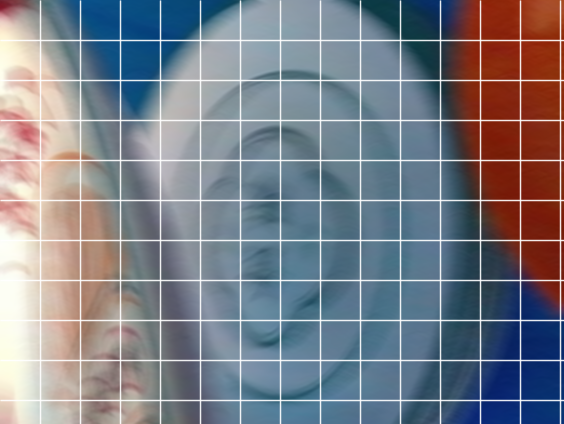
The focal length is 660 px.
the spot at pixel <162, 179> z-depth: 28.7 cm
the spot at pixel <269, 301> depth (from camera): 23.3 cm
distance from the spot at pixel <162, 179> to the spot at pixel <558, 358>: 17.3 cm
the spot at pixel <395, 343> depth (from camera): 18.7 cm
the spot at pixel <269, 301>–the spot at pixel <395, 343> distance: 5.9 cm
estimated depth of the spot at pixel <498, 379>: 19.6 cm
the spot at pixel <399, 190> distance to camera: 19.3 cm
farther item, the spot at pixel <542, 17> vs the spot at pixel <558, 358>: the spot at pixel <558, 358>
